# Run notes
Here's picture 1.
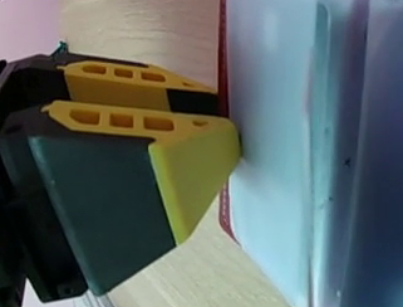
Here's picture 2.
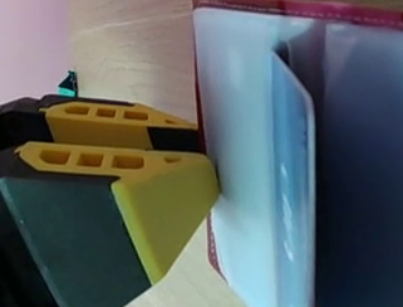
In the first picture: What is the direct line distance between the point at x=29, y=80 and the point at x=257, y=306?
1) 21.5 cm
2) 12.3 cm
2
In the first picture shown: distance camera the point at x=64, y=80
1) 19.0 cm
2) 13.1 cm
1
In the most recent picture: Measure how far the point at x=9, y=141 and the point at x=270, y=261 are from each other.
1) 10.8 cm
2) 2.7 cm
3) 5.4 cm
1
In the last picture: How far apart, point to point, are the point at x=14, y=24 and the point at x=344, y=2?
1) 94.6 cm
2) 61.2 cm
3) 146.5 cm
2
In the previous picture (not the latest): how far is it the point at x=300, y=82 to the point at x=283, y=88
1.0 cm
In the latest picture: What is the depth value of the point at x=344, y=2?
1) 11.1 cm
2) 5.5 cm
1
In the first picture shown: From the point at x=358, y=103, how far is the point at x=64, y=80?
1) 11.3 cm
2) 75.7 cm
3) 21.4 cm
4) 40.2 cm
1
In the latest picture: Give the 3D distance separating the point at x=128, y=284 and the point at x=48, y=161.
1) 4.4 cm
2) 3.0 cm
1
